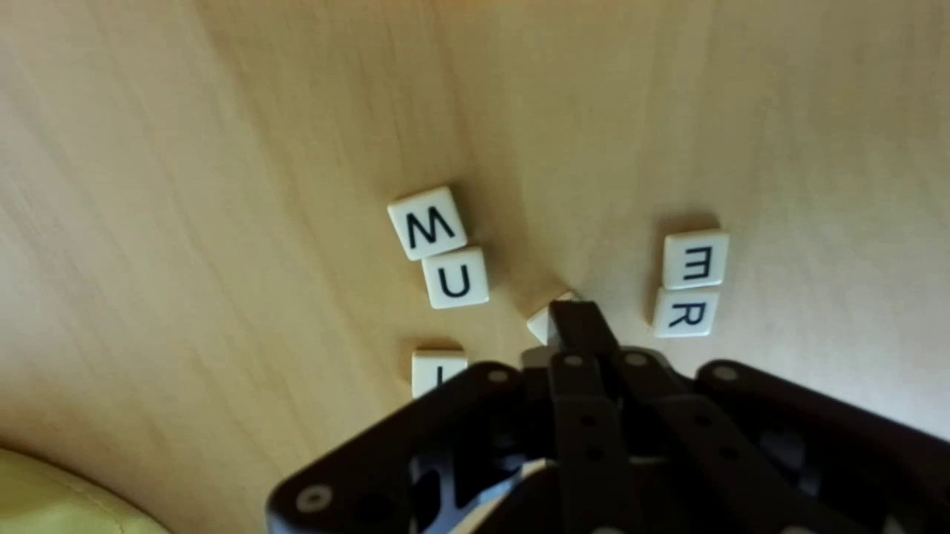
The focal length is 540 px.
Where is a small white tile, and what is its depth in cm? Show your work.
Position in the image: (424, 213)
Edges: (398, 234), (458, 214)
Size in pixels = √((458 - 398)² + (234 - 214)²) = 63 px
True size ≈ 1.8 cm
Distance = focal length × true size / size in pixels = 540 × 1.8 / 63 = 15.4 cm
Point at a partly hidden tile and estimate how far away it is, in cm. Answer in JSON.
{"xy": [436, 364], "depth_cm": 18.4}
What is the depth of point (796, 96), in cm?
14.8
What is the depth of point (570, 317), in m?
0.155
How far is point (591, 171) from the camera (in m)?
0.156
